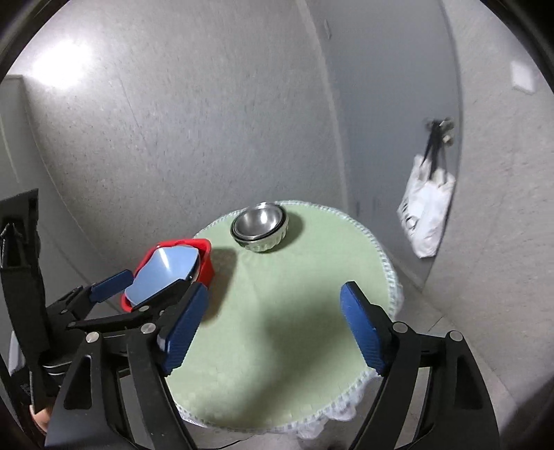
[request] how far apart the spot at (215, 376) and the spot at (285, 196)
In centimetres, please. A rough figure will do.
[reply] Close to 124 cm.
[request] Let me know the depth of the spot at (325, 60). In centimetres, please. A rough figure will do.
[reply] Around 104 cm.
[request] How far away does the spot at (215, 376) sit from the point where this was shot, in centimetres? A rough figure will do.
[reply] Close to 29 cm.
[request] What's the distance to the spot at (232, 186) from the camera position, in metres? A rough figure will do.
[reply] About 1.27 m.
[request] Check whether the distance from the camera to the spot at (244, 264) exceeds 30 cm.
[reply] Yes
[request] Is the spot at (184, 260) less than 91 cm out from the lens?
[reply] Yes
